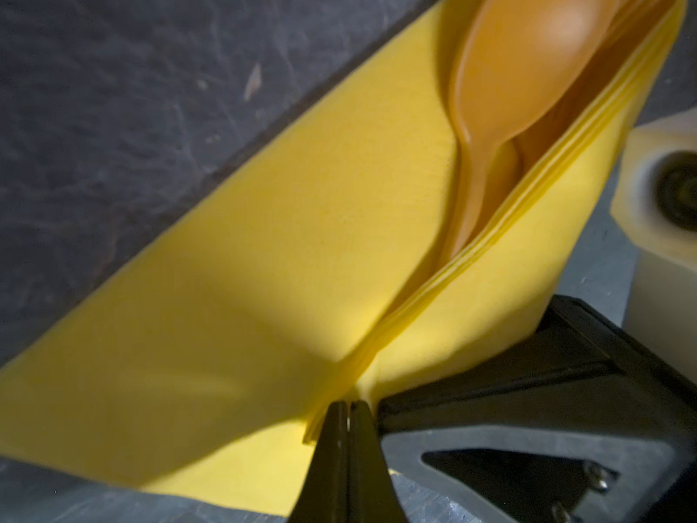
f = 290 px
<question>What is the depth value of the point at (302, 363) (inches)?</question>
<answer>3.4 inches</answer>
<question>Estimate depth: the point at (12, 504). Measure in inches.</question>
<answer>2.6 inches</answer>
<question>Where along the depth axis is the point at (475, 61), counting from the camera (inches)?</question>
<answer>2.5 inches</answer>
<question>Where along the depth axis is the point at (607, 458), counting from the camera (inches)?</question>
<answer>3.2 inches</answer>
